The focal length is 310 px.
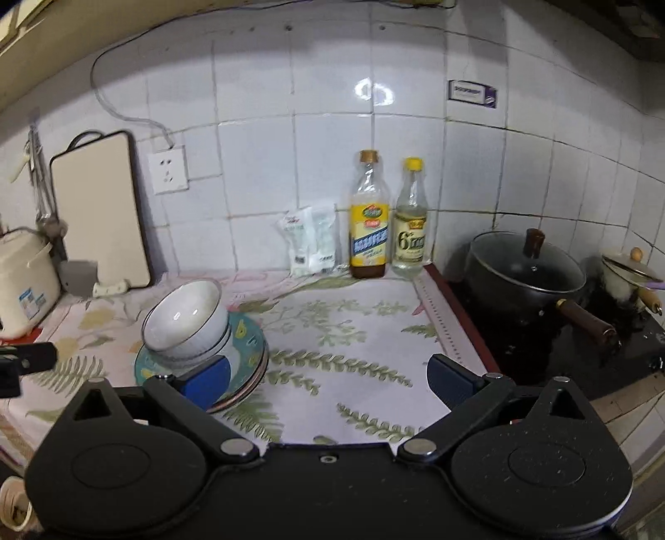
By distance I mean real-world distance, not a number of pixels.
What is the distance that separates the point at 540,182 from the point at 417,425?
0.649m

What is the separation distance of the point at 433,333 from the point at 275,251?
1.250 feet

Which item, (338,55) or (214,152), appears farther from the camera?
(214,152)

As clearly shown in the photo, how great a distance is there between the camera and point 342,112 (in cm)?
52.4

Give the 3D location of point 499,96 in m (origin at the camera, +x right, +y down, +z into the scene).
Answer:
(0.369, -0.407, 0.493)

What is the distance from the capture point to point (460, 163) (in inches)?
22.91

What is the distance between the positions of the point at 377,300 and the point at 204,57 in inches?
23.42

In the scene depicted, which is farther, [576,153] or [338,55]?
[576,153]

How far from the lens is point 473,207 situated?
0.637 metres

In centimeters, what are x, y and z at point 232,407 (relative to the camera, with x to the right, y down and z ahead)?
(-12.7, 16.2, 37.6)

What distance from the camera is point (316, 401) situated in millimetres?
389

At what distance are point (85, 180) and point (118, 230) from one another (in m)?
0.157

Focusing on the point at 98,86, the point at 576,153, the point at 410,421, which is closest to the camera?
the point at 410,421

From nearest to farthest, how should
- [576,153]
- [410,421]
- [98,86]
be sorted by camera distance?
[410,421], [98,86], [576,153]

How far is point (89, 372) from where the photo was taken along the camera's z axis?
1.343 ft

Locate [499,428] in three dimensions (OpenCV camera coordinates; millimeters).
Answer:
(40, 33, 58)

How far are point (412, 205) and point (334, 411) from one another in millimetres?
415

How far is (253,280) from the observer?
657 mm

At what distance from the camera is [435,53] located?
45.2cm

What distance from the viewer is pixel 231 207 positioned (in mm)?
620

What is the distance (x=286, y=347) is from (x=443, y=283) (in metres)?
0.359

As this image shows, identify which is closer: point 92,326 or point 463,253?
point 92,326

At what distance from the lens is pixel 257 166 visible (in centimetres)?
57.6
